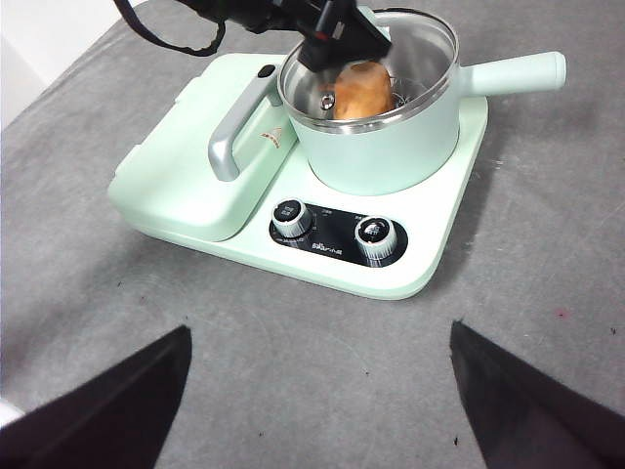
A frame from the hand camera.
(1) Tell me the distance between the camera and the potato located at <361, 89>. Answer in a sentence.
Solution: Looking through the camera, the potato located at <361, 89> is about 37.6 centimeters away.
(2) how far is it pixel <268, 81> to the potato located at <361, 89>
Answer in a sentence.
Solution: A straight line from pixel <268, 81> to the potato located at <361, 89> would be 11.4 centimeters long.
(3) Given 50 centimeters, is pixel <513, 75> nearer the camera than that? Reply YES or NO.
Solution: YES
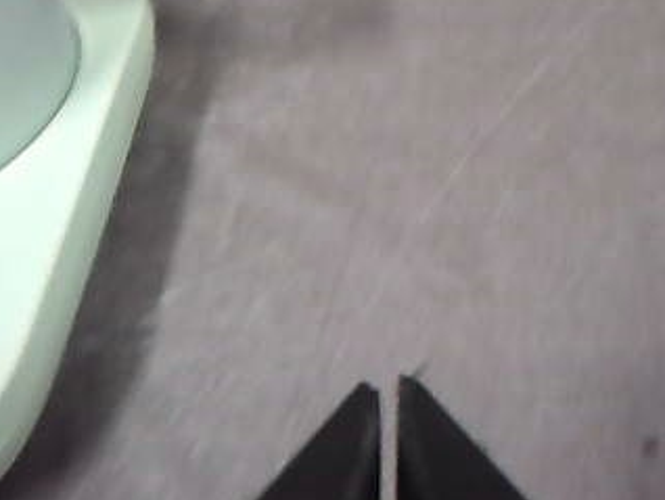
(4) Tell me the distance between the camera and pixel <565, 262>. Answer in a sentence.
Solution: Looking through the camera, pixel <565, 262> is about 34.7 centimeters away.
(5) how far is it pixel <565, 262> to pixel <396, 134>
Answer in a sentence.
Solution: A straight line from pixel <565, 262> to pixel <396, 134> would be 9.7 centimeters long.
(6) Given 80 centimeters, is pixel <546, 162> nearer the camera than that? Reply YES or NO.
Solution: YES
